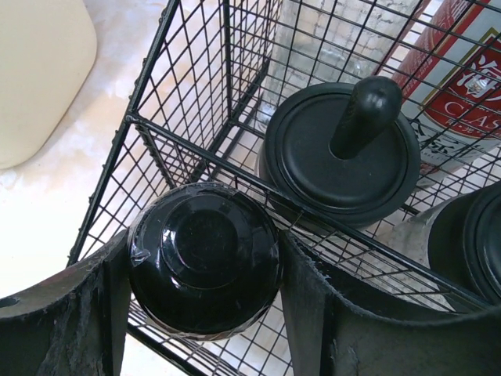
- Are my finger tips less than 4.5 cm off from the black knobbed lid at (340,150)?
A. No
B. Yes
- A
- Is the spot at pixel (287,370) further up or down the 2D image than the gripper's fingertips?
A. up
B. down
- B
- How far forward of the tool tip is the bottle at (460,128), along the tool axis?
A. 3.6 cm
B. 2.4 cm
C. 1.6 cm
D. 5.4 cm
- A
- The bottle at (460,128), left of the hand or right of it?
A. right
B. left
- A
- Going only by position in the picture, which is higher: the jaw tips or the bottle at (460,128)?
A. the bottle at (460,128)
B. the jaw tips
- A
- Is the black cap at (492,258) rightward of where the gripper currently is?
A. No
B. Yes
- B
